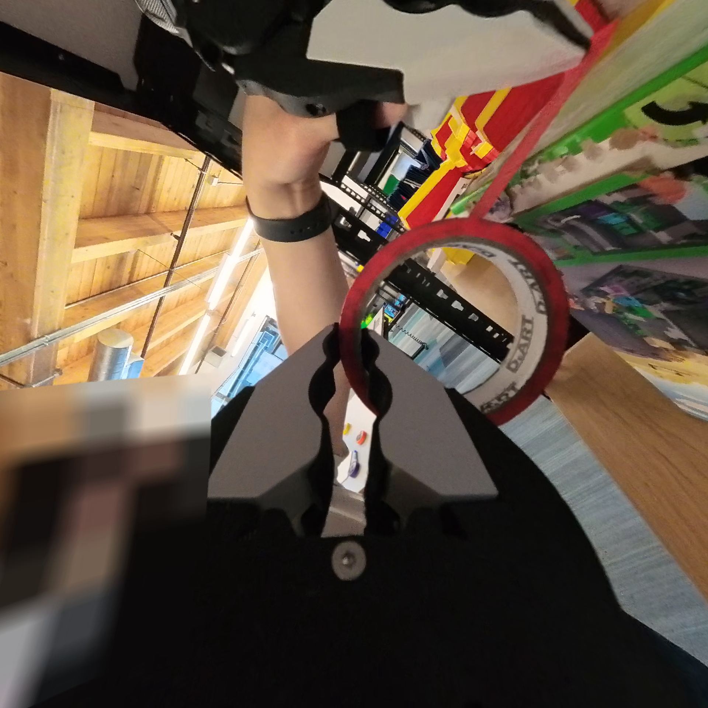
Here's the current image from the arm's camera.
Q: camera to the spot at pixel x=68, y=306 distance pls
Measure in m.
A: Around 2.82 m.
Q: Looking at this photo, is the spot at pixel x=355, y=310 or the spot at pixel x=99, y=239 farther from where the picture was taken?
A: The spot at pixel x=99, y=239.
Q: What depth does the camera see the spot at pixel x=543, y=425 at, in m?
A: Its depth is about 1.79 m.
Q: Answer this for the image: the spot at pixel x=703, y=134 closer to the camera than the spot at pixel x=118, y=319? True or false?
A: true
Q: Estimate depth: the spot at pixel x=455, y=301. Measure in m.
A: It's roughly 0.39 m from the lens.
